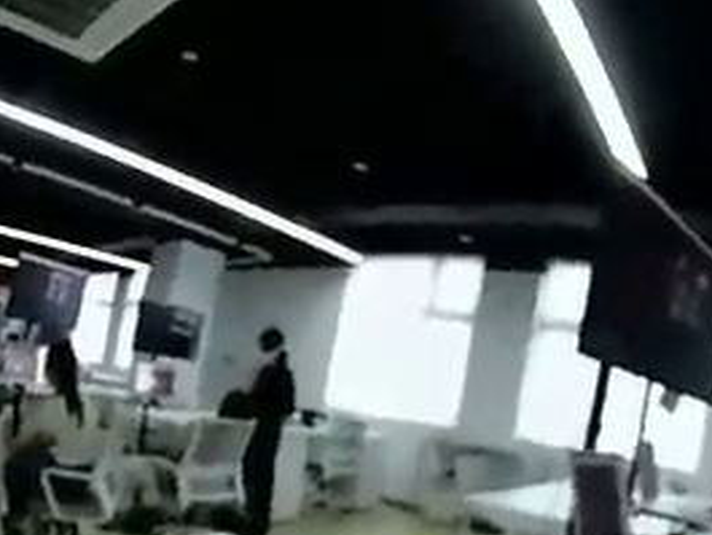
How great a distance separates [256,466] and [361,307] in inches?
103.27

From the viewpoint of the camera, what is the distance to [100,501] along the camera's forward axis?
100.82 inches

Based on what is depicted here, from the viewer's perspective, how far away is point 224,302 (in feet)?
22.193

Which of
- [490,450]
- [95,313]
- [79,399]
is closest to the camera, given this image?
[79,399]

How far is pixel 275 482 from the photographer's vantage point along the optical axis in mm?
3989

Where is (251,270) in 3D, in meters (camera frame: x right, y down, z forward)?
(-1.251, -0.013, 6.735)

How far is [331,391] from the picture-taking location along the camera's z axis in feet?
18.646

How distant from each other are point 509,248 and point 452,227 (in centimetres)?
63.0

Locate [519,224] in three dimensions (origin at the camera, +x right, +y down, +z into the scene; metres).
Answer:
(1.324, -0.374, 4.583)

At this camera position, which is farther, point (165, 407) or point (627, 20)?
point (165, 407)

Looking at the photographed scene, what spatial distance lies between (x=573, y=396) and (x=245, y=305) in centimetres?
383.0

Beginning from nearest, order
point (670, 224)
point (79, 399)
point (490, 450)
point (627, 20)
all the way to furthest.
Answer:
point (670, 224) → point (627, 20) → point (79, 399) → point (490, 450)

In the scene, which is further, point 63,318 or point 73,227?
point 73,227

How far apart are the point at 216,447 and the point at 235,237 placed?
11.228ft

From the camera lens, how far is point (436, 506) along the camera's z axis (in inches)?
181.45

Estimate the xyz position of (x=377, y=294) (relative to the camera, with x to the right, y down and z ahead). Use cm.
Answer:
(22.2, 27.6, 584.6)

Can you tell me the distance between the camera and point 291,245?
20.459 ft

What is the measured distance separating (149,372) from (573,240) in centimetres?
356.3

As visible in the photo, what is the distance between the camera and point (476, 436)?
473.2 centimetres

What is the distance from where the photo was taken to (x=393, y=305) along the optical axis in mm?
5702

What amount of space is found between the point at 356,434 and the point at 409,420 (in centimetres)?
58.2

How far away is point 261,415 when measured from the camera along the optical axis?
3513 mm

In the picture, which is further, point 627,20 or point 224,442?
point 224,442
